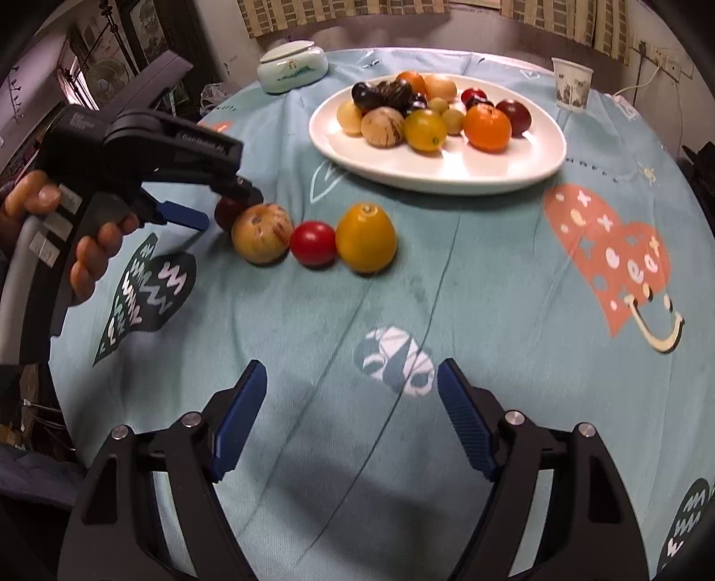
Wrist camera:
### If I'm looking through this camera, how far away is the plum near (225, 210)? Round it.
19 cm

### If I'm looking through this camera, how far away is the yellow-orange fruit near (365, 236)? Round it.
15 cm

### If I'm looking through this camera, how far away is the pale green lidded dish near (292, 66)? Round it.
34 cm

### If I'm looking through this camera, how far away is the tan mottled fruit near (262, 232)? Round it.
17 cm

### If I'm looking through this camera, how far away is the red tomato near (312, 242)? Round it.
17 cm

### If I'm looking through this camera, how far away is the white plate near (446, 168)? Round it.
20 cm

